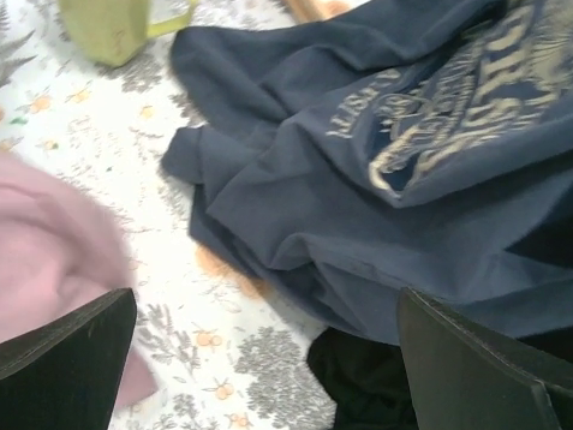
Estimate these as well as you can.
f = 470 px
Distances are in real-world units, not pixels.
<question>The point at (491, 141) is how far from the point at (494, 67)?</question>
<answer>About 13.7 cm.</answer>
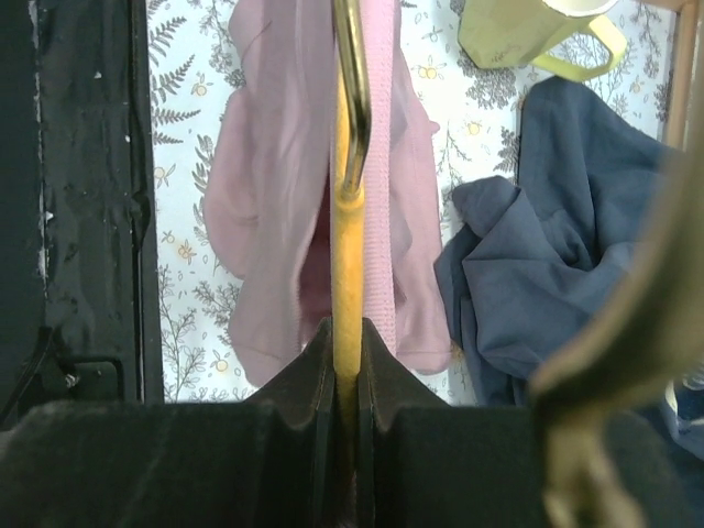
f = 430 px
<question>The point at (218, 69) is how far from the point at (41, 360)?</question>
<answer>About 26.2 cm.</answer>
